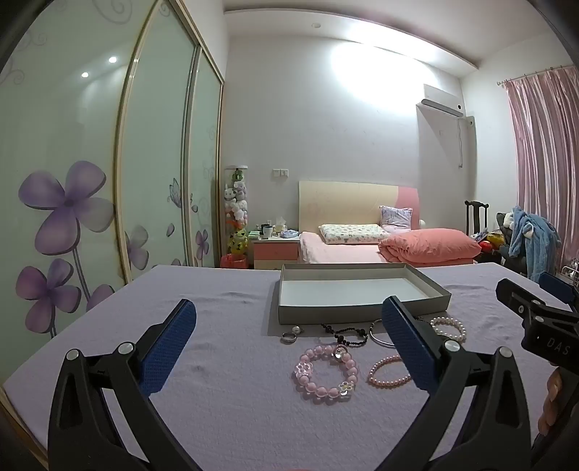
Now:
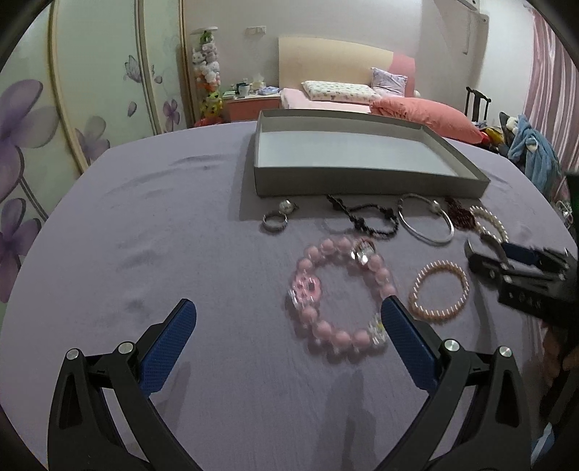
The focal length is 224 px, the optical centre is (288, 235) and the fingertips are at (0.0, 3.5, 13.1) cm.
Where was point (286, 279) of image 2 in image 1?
[293, 366]
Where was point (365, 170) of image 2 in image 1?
[351, 307]
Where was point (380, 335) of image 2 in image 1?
[344, 391]
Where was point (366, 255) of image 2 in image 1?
[340, 354]
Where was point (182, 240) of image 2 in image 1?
[230, 343]
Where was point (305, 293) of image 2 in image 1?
[302, 370]
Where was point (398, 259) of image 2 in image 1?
[364, 357]
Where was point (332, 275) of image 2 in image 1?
[320, 365]
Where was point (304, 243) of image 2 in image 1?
[305, 349]
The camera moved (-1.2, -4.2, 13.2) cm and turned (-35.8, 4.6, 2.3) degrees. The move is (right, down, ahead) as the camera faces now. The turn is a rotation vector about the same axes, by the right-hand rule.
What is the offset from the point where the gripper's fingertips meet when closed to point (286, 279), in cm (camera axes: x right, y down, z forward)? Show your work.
Same point in image 1: (293, 366)
Lens distortion: too large to triangulate
Depth by eye ≈ 15.5 cm
Right of the camera = (x − centre x) × depth ÷ focal length = (286 − 288) × 15.5 ÷ 224 = -0.1 cm
Down from the camera = (y − centre y) × depth ÷ focal length = (279 − 235) × 15.5 ÷ 224 = 3.0 cm
Offset = (right, down, depth) − fingertips = (-0.1, 3.0, 15.5) − (0.0, 3.5, 13.1) = (-0.1, -0.5, 2.4) cm
Between the fingers? no
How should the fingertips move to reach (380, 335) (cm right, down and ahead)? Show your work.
Same point in image 1: (344, 391)
Lens distortion: too large to triangulate
Depth by eye ≈ 12.4 cm
Right of the camera ≈ 5.8 cm
Down from the camera ≈ 6.4 cm
Offset = (right, down, depth) − fingertips = (5.8, 6.4, 12.4) − (0.0, 3.5, 13.1) = (5.8, 2.9, -0.7) cm
Between the fingers? no
